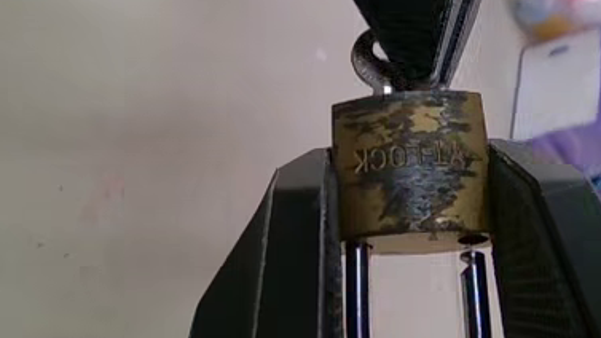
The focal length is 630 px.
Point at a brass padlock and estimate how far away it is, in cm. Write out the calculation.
Position in the image: (408, 147)
Opposite edges: (408, 91), (414, 252)
Apparent size = √((414 − 408)² + (252 − 91)²) = 161 px
Actual size ≈ 2.4 cm
Depth = focal length × actual size ÷ apparent size = 630 × 2.4 ÷ 161 = 9.4 cm
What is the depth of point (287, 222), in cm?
7.6
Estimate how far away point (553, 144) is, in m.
0.370
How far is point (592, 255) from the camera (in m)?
0.066
